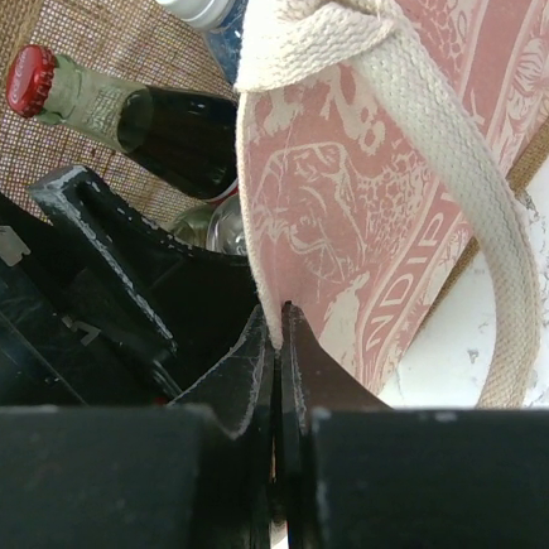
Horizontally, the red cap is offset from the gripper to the left.
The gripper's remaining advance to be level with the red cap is 8 cm.
